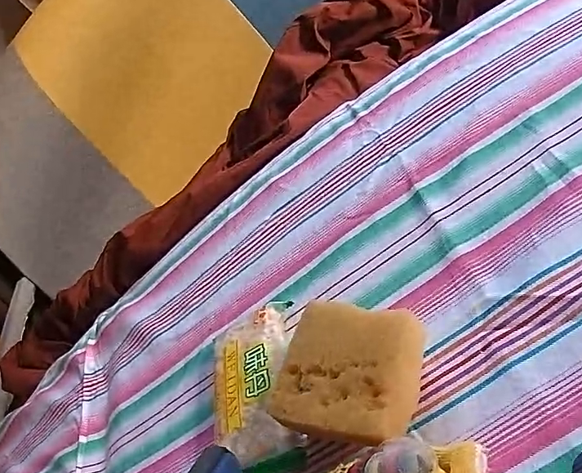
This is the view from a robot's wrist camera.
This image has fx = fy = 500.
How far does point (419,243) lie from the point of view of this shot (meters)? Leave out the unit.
0.271

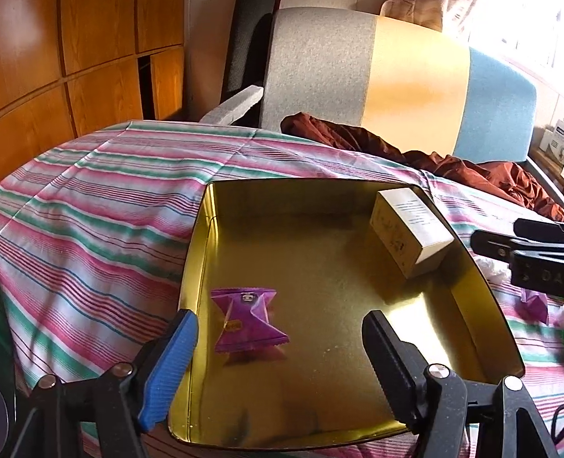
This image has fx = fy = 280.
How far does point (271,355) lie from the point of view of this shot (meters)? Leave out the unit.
0.217

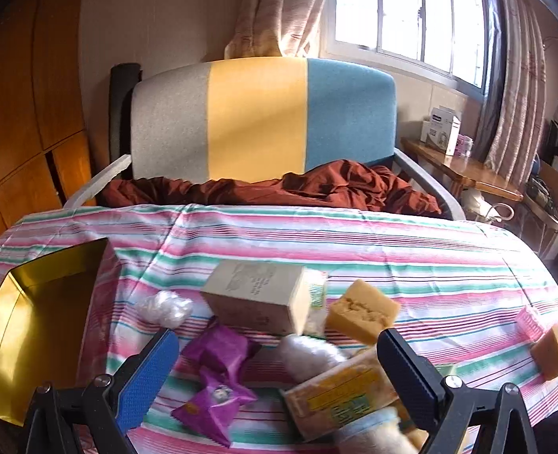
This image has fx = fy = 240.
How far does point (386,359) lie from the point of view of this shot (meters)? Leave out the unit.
0.087

